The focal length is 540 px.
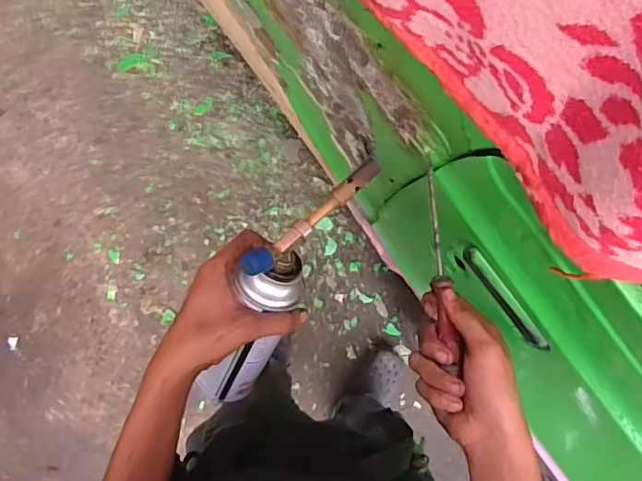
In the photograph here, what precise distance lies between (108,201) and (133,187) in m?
0.07

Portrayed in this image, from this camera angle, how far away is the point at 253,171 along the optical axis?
1406mm

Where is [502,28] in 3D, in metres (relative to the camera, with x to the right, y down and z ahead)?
(0.108, -0.127, 0.325)

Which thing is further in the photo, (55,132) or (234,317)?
(55,132)

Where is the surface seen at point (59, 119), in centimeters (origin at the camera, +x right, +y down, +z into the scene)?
(-67.1, -31.1, 139.6)

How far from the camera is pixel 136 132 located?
1413 mm

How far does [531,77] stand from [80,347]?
4.352ft

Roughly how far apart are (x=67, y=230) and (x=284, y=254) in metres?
1.13

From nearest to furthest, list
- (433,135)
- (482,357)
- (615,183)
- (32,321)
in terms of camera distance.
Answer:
1. (615,183)
2. (482,357)
3. (433,135)
4. (32,321)

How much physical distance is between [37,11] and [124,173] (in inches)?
19.01

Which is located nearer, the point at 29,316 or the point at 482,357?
the point at 482,357

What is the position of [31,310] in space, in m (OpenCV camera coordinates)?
(-0.737, 0.180, 1.386)

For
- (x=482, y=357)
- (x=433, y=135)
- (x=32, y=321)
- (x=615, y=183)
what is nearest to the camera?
(x=615, y=183)

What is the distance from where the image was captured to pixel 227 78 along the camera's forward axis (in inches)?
56.15

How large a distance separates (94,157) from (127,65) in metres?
0.25

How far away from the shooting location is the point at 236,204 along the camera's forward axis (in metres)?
1.40

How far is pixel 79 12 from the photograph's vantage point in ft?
4.66

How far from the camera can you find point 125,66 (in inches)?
55.70

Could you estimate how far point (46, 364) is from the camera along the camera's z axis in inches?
54.37

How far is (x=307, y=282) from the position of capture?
1415 millimetres

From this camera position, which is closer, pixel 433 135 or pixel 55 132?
pixel 433 135

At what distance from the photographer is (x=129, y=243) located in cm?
139.4

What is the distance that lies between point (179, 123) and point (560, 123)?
4.010 feet
